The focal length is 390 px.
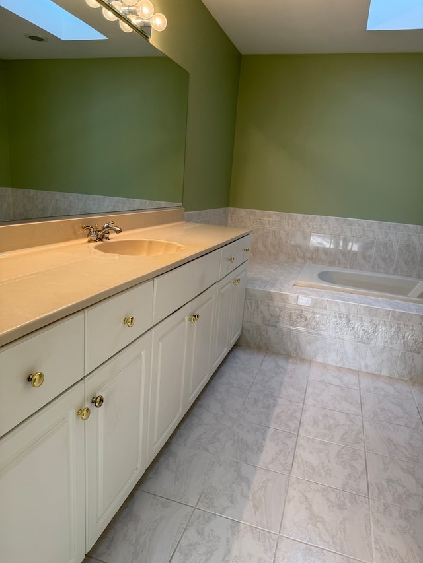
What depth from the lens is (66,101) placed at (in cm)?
150

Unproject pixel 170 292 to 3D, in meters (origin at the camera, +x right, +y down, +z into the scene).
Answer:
(-0.14, 0.04, 1.37)

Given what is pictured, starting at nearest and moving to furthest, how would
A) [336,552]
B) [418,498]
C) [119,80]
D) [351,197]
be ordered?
1. [336,552]
2. [418,498]
3. [119,80]
4. [351,197]

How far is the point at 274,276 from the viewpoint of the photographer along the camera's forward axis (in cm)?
315

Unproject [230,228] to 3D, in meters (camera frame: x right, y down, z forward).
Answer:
(0.12, -0.33, 2.48)

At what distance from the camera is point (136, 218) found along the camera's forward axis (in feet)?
6.82

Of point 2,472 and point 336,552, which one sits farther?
point 336,552

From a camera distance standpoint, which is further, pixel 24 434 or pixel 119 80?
pixel 119 80

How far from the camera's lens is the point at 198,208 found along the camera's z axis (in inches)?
120

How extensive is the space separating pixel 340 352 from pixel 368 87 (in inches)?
89.8

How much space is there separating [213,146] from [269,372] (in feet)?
6.06

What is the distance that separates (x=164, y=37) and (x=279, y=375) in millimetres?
2042

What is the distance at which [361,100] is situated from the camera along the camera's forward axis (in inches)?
133

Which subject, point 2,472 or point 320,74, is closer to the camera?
point 2,472

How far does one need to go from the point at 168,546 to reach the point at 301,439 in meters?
0.81

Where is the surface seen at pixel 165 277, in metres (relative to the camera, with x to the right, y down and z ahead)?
(-0.15, -0.01, 1.31)

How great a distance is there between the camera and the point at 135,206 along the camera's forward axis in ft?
6.82

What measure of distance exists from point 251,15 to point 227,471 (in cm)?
284

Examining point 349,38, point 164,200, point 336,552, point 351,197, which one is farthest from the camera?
point 351,197

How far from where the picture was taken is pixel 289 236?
378 centimetres

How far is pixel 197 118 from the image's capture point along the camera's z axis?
275cm

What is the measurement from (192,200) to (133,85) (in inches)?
40.7

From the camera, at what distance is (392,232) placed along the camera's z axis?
348 centimetres
